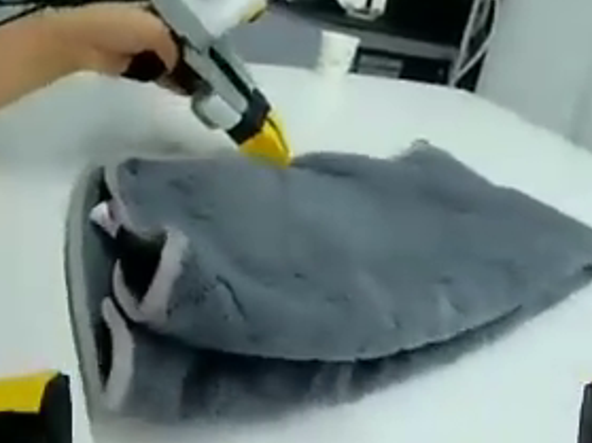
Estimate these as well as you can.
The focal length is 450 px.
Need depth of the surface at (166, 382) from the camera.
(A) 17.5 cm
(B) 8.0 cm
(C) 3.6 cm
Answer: A
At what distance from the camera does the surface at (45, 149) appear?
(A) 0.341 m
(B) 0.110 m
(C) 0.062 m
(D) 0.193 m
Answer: A
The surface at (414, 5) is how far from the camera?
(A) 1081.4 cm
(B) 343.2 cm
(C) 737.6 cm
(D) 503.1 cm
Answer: B
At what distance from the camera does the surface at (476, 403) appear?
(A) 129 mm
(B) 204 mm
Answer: B
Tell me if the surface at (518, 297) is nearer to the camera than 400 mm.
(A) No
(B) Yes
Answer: B
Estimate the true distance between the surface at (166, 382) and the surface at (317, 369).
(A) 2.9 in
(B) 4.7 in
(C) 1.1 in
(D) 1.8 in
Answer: A
